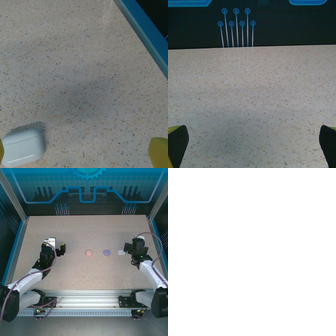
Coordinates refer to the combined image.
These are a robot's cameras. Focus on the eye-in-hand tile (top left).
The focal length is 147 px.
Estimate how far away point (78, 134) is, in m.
0.230
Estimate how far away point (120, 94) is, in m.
0.265
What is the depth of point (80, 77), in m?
0.276
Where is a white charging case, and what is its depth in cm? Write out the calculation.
Pixel: (23, 147)
Endpoints: (17, 132), (26, 163)
Size in pixels = sqrt((26 - 17)^2 + (163 - 132)^2) = 32 px
Actual size: about 4.4 cm
Distance from the camera = focal length * actual size / size in pixels = 147 * 4.4 / 32 = 20.2 cm
